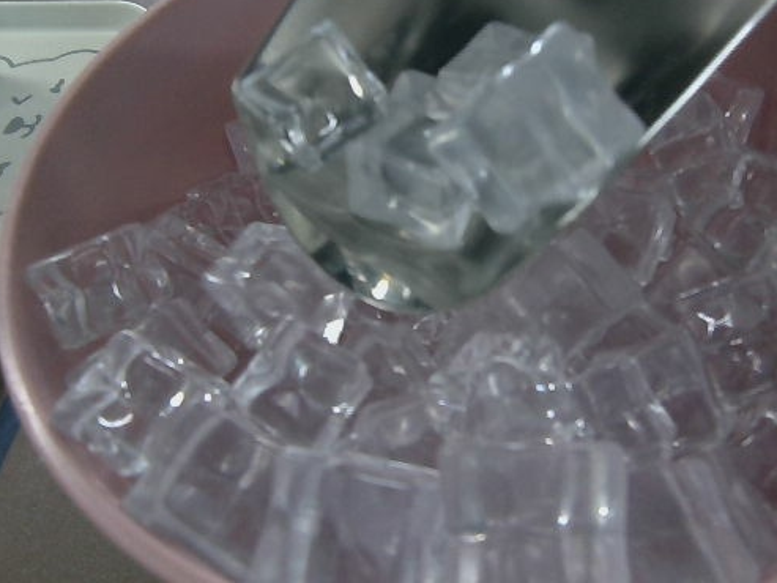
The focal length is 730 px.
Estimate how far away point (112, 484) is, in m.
0.117
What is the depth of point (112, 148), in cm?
18.3
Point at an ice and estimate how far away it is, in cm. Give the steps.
Position in the image: (308, 103)
Endpoints: (257, 138), (363, 64)
Size in pixels = sqrt((363 - 257)^2 + (138 - 64)^2) = 129 px
Actual size: about 2.5 cm
Depth = focal length * actual size / size in pixels = 730 * 2.5 / 129 = 14.1 cm
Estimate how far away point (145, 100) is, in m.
0.193
